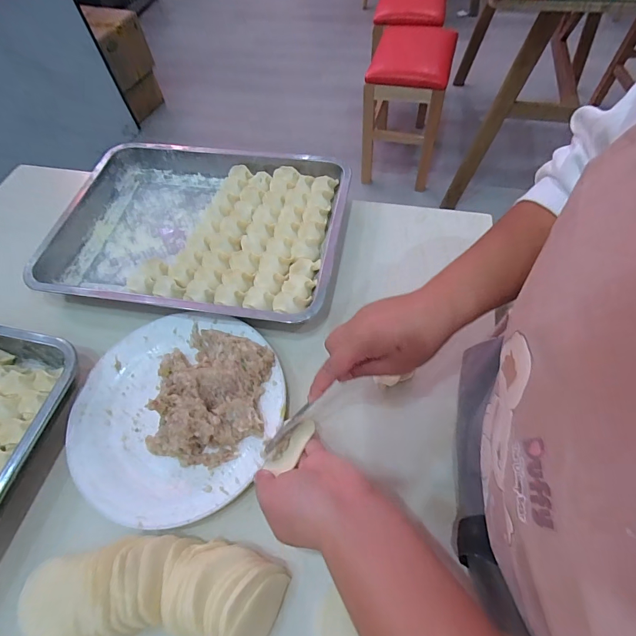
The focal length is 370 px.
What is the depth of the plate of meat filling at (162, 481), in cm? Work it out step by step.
Edge pixels: (68, 418), (283, 418)
True size: about 22.9 cm
Size in the image = 283 - 68 = 215 px
Depth = focal length * true size / size in the image = 370 * 22.9 / 215 = 39.4 cm
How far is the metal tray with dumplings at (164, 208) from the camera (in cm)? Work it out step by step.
Edge pixels: (44, 237), (334, 276)
True size: about 41.6 cm
Size in the image = sqrt((334 - 44)^2 + (276 - 237)^2) = 293 px
Depth = focal length * true size / size in the image = 370 * 41.6 / 293 = 52.5 cm
